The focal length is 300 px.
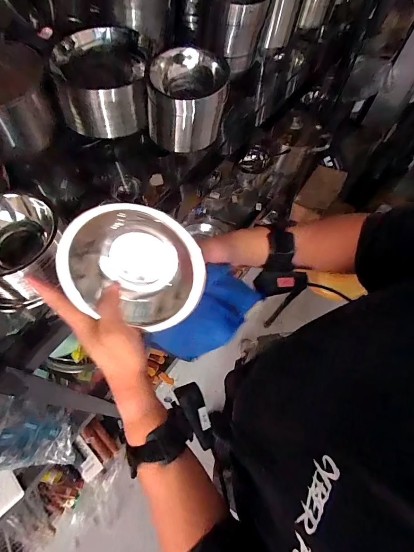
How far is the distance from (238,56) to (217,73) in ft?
0.614

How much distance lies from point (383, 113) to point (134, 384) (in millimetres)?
2090

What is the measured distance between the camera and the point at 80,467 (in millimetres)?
1054

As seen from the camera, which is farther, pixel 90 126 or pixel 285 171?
pixel 285 171

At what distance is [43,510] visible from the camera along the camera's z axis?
1004 millimetres

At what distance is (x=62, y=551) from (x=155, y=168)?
153.9 cm

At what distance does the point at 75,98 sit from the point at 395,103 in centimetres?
180.0

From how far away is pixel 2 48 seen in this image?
552 millimetres

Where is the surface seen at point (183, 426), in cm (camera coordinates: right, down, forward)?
(-2.8, 16.7, 33.3)

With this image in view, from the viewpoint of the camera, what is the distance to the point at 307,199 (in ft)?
5.409

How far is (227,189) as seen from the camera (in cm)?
105.9

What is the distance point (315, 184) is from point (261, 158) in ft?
2.120

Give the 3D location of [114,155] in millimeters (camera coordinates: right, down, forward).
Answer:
(-307, -394, 984)

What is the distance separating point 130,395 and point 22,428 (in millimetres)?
513

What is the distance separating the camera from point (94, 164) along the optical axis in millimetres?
1005

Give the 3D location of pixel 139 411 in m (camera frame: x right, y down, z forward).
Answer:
(-0.071, 0.139, 0.305)

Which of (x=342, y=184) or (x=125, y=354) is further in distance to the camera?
(x=342, y=184)

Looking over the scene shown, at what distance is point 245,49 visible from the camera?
642mm

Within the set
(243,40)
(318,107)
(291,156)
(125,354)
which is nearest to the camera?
(125,354)

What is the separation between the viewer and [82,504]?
113.9 centimetres

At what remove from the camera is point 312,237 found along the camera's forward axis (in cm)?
42.9

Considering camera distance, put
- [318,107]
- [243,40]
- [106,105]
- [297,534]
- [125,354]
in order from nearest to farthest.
1. [297,534]
2. [125,354]
3. [106,105]
4. [243,40]
5. [318,107]
